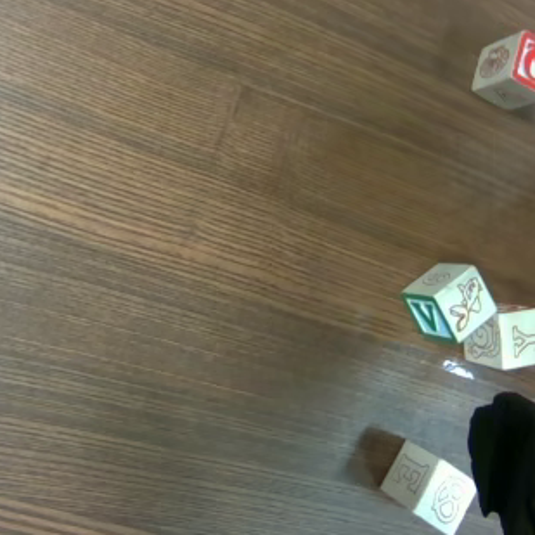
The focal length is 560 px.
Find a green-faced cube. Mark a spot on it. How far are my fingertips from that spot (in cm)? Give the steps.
Where the fingertips would meet: pixel (211, 424), depth: about 9.5 cm
Green-faced cube: pixel (449, 300), depth: about 28.4 cm
Forward = object depth - fingertip depth = 28.4 - 9.5 = 18.9 cm
Right of the fingertips: about 11.8 cm
Down from the fingertips: about 0.4 cm
Total distance = sqrt(forward^2 + right^2 + down^2) = sqrt(18.9^2 + 11.8^2 + 0.4^2) = 22.3 cm
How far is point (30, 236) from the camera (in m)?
0.25
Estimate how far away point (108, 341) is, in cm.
26.1
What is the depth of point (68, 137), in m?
0.26
